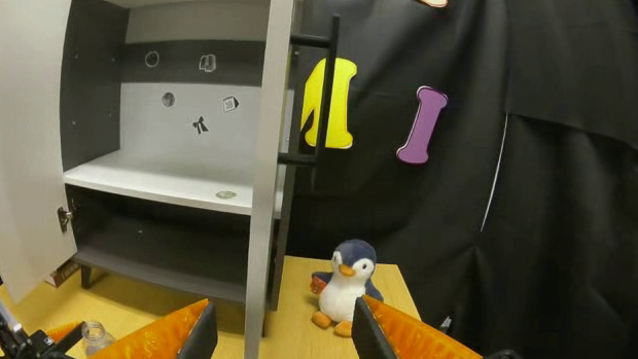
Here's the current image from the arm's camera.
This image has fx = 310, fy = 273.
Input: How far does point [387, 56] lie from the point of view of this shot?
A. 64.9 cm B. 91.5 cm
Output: B
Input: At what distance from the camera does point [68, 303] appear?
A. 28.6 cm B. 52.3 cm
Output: B
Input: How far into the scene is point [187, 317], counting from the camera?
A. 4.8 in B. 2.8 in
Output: A
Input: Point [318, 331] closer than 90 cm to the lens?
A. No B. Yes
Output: B
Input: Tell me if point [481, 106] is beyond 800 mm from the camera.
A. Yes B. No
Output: A
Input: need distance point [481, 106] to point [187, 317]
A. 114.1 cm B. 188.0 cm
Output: A
